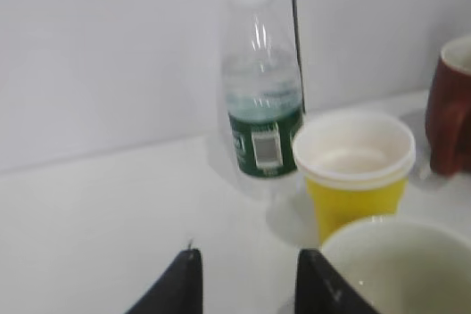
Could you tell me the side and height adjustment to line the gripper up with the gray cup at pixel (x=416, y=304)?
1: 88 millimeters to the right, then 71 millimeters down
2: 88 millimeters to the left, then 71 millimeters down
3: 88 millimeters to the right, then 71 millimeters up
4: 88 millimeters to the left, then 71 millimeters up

1

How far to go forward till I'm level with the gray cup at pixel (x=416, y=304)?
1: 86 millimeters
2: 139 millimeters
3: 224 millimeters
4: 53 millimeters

1

